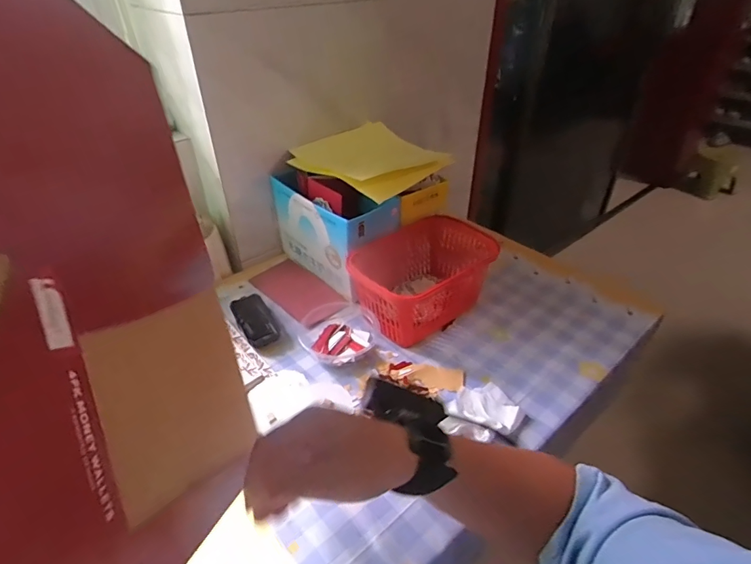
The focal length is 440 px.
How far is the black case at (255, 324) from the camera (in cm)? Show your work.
Edge pixels: (243, 296), (268, 345)
Physical span: about 8.6 cm
Span in the image = sqrt((268 - 243)^2 + (345 - 296)^2) = 55 px
Distance = focal length * physical span / span in the image = 440 * 8.6 / 55 = 68.8 cm
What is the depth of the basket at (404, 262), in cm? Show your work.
Edge pixels: (362, 308), (497, 241)
Physical span: about 24.2 cm
Span in the image = sqrt((497 - 362)^2 + (308 - 241)^2) = 151 px
Distance = focal length * physical span / span in the image = 440 * 24.2 / 151 = 70.5 cm
